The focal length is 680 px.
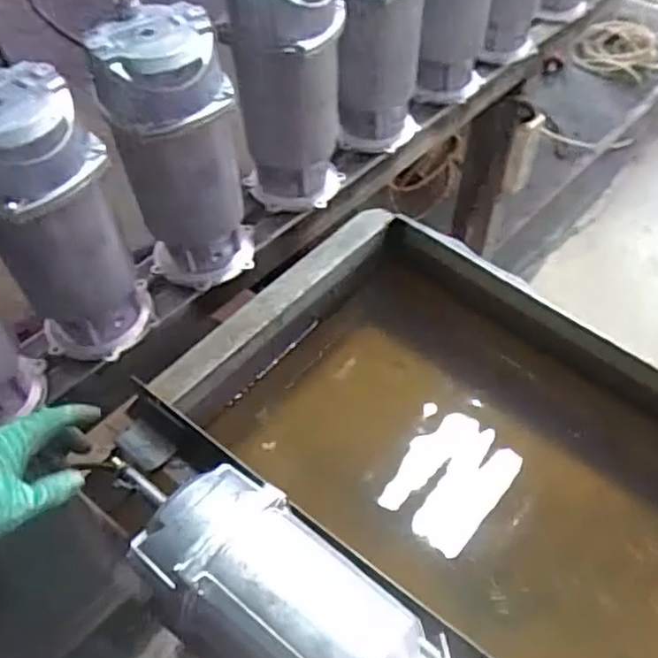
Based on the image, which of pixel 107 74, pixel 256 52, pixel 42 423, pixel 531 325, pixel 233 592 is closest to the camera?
pixel 233 592

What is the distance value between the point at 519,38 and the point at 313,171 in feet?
1.73

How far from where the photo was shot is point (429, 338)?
1.05 metres

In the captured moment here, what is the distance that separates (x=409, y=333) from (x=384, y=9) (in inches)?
17.29

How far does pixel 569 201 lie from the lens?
2.05 metres

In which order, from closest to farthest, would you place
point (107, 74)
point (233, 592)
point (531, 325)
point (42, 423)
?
point (233, 592) < point (42, 423) < point (107, 74) < point (531, 325)

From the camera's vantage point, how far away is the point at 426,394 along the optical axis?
102.0 centimetres

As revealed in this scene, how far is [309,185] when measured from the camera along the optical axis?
999 millimetres

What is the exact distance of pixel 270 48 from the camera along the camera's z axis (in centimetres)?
81.9

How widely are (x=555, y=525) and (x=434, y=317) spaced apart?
34.7cm

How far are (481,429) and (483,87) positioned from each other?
1.960 ft

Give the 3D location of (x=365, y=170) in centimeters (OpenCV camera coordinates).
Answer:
(5.8, -23.4, 105.1)

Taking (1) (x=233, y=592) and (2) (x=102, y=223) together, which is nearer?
(1) (x=233, y=592)

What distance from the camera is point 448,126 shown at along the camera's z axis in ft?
3.80

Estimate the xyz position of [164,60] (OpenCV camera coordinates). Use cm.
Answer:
(-15.3, -24.9, 67.8)

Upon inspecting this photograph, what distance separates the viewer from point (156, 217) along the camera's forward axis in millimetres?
841

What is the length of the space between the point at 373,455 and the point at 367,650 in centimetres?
43.4

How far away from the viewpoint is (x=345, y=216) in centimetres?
102.4

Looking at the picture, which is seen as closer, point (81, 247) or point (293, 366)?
point (81, 247)

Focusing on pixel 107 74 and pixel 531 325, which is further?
pixel 531 325

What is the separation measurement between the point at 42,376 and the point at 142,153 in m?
0.29

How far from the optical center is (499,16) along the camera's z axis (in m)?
1.17

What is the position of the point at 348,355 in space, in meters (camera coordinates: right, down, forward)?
(0.031, 0.044, 1.040)
